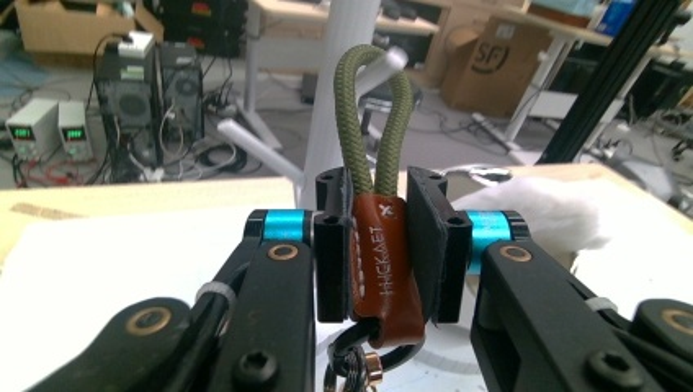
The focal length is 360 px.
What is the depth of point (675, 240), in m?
0.506
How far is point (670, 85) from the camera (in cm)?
319.7
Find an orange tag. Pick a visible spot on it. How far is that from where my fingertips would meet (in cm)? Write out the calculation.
Where the fingertips would meet: pixel (376, 219), depth ≈ 11.4 cm
Orange tag: pixel (386, 298), depth ≈ 9.0 cm
Forward = object depth - fingertip depth = 9.0 - 11.4 = -2.4 cm
Right of the fingertips ≈ 0.0 cm
Down from the fingertips ≈ 1.8 cm
Distance = √(forward² + right² + down²) = √((-2.4)² + 0.0² + 1.8²) = 3.0 cm
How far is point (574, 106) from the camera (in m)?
1.312
